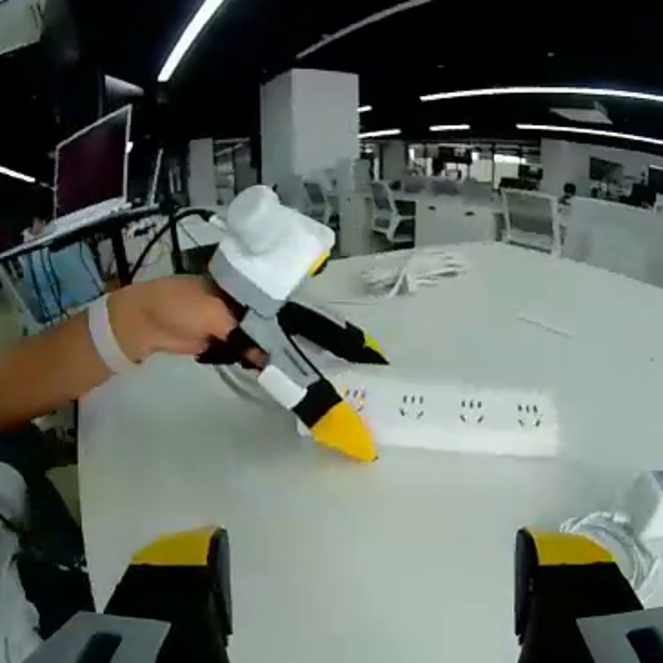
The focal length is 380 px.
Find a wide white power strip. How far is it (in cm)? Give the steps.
Pixel: (411, 413)
Opposite edges: (439, 450), (447, 381)
Size in pixels = √((447 - 439)² + (450 - 381)²) = 69 px
Real size ≈ 5.6 cm
Depth = focal length × real size / size in pixels = 380 × 5.6 / 69 = 30.8 cm
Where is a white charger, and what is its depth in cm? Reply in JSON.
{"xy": [660, 504], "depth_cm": 17.7}
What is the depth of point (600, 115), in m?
3.687
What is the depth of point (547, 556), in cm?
8.0
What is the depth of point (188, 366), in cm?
40.8
